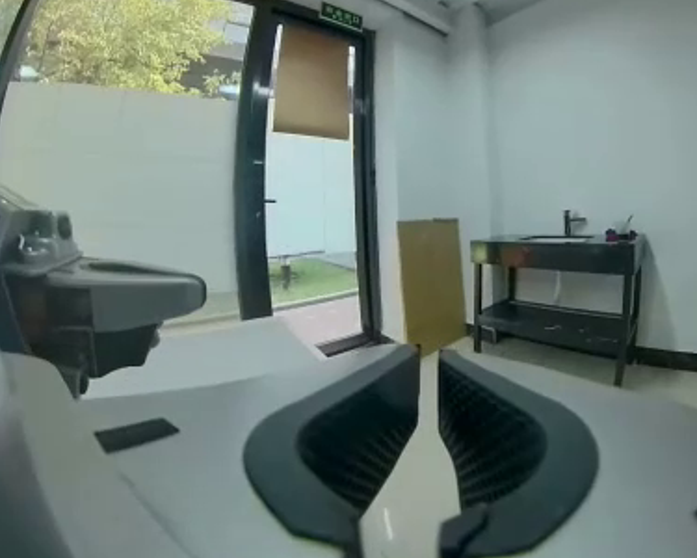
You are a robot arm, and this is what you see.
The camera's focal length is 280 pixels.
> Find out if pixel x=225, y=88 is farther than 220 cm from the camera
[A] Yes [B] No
B
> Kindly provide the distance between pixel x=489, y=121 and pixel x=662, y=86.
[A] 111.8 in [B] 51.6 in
B
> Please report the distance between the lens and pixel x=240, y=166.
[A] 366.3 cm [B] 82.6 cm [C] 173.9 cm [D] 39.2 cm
C
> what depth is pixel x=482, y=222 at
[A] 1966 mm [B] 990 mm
A
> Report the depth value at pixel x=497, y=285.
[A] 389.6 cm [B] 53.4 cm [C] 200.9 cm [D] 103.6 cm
C
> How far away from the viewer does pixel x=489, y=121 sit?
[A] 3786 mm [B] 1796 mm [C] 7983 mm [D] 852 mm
B
